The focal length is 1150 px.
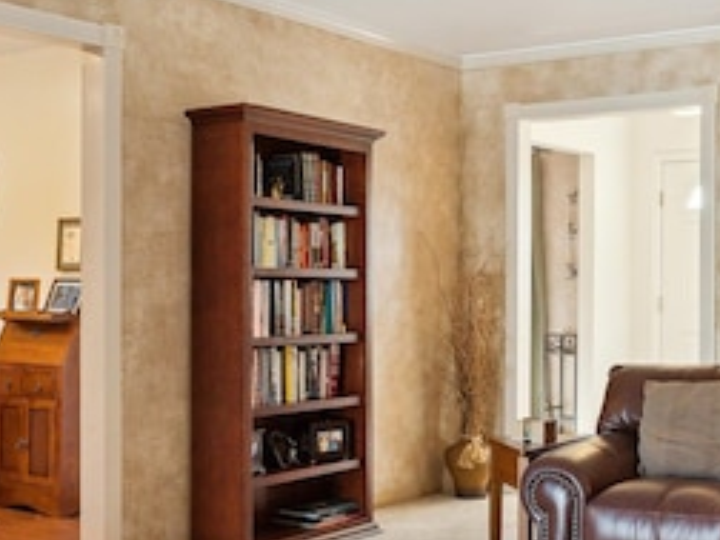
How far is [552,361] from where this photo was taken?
791 centimetres

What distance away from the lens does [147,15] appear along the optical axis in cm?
499

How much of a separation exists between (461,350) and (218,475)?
6.56 feet

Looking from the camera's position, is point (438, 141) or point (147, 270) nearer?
point (147, 270)

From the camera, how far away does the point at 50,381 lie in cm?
629

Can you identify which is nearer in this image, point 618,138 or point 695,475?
point 695,475

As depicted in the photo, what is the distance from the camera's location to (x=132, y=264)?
4926 millimetres

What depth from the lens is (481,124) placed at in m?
6.73

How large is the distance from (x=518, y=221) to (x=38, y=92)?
9.57ft

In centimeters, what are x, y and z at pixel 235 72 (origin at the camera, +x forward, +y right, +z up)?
(539, -55, 89)

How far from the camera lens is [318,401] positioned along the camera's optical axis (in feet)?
17.7

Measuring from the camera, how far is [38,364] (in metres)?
6.38

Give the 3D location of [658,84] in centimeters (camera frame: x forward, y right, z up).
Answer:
(604, 159, 99)

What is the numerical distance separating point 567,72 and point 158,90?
7.95 feet

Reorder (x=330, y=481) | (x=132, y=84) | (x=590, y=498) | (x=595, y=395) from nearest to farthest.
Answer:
(x=590, y=498), (x=132, y=84), (x=330, y=481), (x=595, y=395)

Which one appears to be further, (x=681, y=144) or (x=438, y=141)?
(x=681, y=144)

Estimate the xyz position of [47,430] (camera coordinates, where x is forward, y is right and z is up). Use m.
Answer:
(6.27, -1.63, -0.85)

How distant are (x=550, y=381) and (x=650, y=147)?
1.88 metres

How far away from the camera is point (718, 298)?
5.80 m

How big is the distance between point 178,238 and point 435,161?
1989 millimetres

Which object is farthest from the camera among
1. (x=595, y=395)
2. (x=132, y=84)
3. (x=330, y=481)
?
(x=595, y=395)

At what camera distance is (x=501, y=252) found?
6603mm

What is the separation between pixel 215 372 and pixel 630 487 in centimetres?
199
